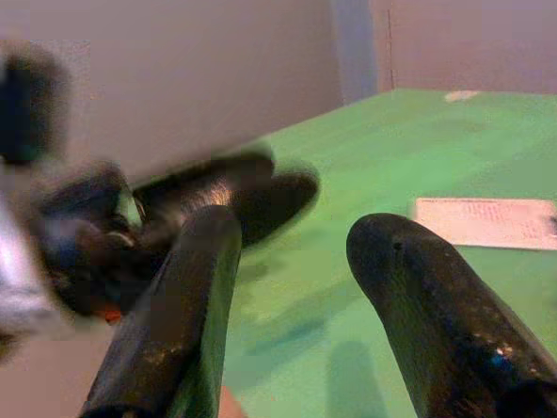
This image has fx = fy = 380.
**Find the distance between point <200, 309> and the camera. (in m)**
That's 0.061 meters.

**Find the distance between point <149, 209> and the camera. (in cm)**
16.3 centimeters from the camera.

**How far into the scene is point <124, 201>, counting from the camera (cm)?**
Looks like 15.4 centimeters.

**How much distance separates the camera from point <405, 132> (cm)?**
Around 41.7 centimeters.

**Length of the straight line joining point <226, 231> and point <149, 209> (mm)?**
They're about 88 millimeters apart.

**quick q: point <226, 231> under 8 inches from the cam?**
yes

